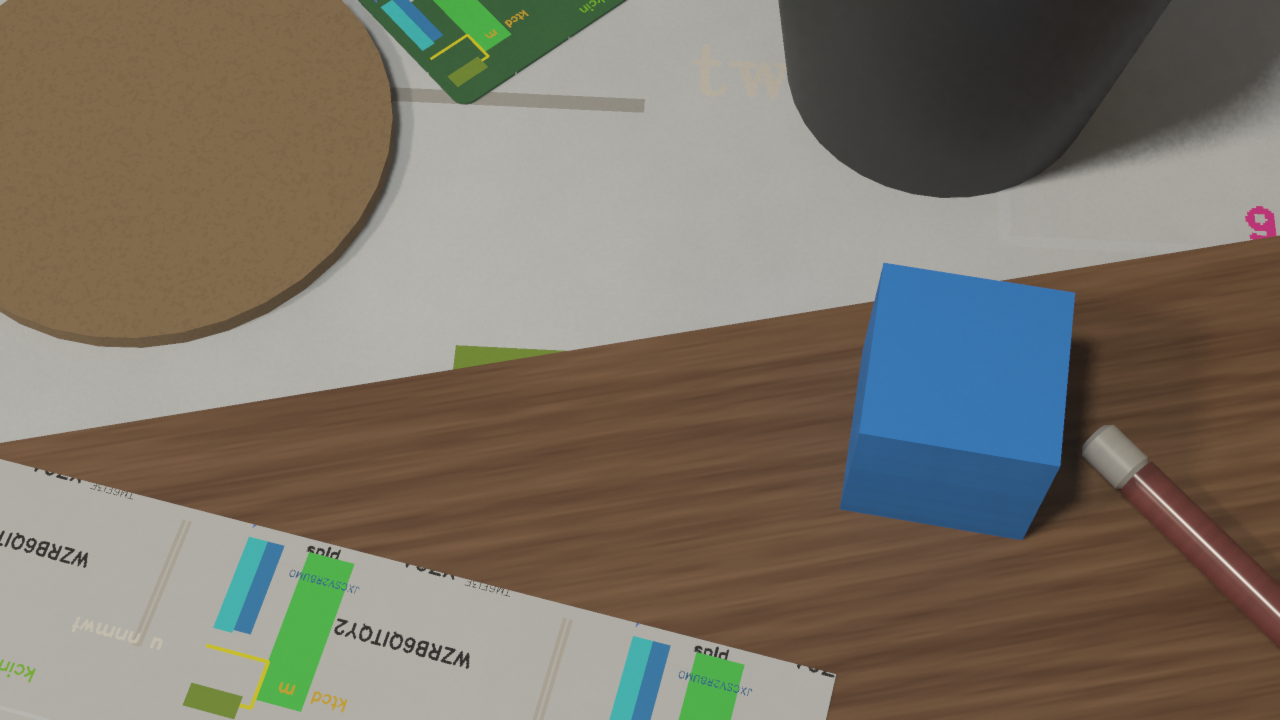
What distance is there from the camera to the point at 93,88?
0.360 metres

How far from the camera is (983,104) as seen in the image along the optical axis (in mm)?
315

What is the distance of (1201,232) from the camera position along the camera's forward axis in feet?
1.145

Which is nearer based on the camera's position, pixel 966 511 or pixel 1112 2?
pixel 1112 2

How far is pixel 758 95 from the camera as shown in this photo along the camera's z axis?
364 mm

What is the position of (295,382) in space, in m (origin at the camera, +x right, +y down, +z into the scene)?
(-0.064, 0.004, 0.335)

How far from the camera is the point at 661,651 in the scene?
310 millimetres

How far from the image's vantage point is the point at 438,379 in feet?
1.096

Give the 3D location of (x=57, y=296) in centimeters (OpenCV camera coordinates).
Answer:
(-11.0, -1.2, 33.8)

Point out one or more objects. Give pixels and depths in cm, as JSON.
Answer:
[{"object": "cube", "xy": [959, 401], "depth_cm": 29.5}]

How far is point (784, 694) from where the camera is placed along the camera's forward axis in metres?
0.306

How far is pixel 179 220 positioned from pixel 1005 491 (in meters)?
0.164

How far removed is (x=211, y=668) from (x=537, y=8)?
0.496 ft

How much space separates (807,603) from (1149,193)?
0.111m

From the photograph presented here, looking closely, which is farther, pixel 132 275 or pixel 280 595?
pixel 132 275

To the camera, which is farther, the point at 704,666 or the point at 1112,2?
the point at 704,666

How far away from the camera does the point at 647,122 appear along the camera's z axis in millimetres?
361

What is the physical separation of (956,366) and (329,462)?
0.114 meters
